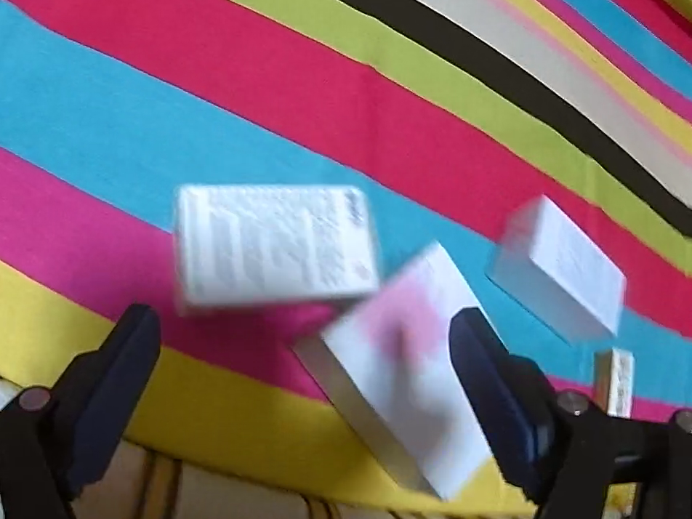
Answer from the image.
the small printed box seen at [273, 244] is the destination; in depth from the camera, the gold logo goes closer
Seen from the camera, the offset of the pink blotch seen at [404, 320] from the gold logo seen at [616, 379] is 15.7 centimetres left, 6.9 centimetres up and 5.5 centimetres back.
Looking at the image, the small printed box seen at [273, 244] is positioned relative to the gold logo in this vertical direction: up.
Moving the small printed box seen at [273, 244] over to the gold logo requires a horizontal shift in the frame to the right.
